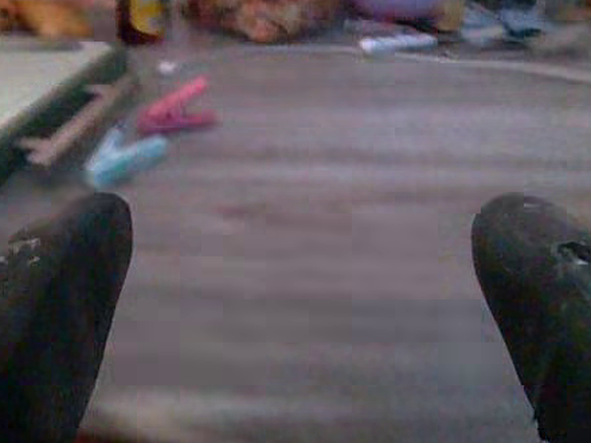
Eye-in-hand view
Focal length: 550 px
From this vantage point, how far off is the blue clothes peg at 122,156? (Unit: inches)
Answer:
11.6 inches
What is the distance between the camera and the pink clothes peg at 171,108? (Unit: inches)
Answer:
13.3 inches
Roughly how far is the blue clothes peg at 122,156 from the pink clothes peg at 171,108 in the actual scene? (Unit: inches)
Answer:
2.3 inches
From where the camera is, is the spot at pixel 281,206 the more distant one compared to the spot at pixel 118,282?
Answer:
Yes
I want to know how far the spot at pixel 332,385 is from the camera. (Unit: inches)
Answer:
7.2 inches
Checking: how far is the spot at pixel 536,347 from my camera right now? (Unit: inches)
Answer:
3.1 inches
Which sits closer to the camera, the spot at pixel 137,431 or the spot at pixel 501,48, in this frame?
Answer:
The spot at pixel 137,431
